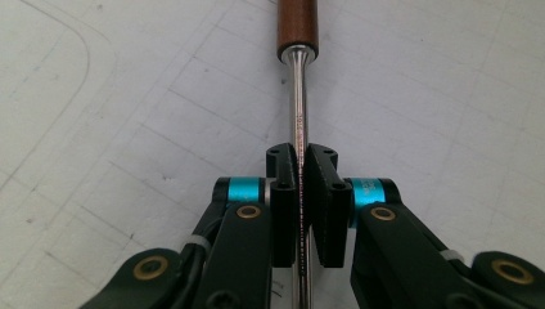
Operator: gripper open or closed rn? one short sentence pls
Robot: The gripper is closed on the metal shaft.
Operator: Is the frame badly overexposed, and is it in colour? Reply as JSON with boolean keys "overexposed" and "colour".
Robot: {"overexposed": false, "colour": true}
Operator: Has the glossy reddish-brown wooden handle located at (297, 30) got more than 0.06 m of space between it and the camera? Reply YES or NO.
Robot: YES
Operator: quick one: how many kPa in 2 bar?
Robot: 200 kPa
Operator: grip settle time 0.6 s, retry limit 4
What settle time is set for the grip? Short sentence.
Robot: The grip settle time is 0.6 s.
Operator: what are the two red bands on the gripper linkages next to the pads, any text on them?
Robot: The bands are turquoise, not red.
